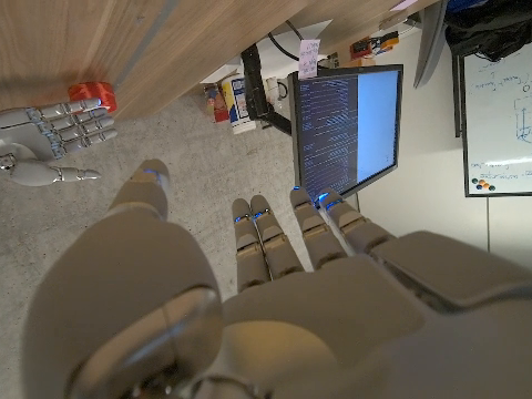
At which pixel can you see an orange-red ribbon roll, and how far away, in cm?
(91, 93), 49.3 cm

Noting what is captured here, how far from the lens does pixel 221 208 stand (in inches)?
49.71

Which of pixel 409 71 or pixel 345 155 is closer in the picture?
pixel 345 155

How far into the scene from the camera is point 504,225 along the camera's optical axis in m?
1.819

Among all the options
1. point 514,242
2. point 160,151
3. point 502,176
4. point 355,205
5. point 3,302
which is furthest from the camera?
point 355,205

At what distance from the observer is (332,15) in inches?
29.44

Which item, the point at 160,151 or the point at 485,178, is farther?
the point at 485,178

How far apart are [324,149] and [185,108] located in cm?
70.9

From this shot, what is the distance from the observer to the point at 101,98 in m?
0.505

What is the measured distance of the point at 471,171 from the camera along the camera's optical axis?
1.663 metres

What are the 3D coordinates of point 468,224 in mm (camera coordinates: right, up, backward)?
(1458, -174, -1949)

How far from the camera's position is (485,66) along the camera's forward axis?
4.848ft

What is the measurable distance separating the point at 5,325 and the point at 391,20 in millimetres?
1661

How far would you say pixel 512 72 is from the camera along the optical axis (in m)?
1.429

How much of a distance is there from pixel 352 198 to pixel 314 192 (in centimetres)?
176.0

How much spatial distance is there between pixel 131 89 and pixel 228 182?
28.40 inches

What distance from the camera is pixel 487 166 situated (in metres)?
1.610

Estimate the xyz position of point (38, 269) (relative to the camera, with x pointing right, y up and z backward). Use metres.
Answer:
(-0.765, -0.217, -0.741)
